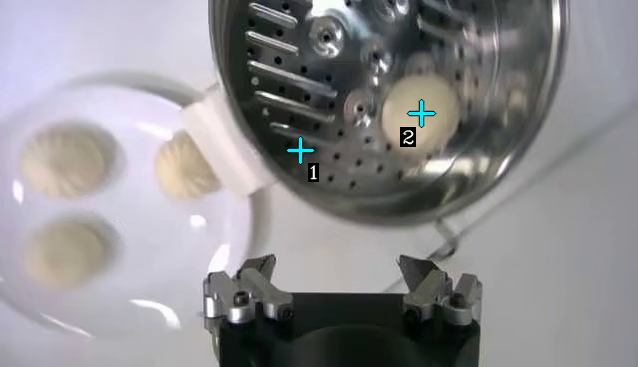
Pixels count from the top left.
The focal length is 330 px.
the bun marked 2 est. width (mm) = 72
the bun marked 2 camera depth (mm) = 294
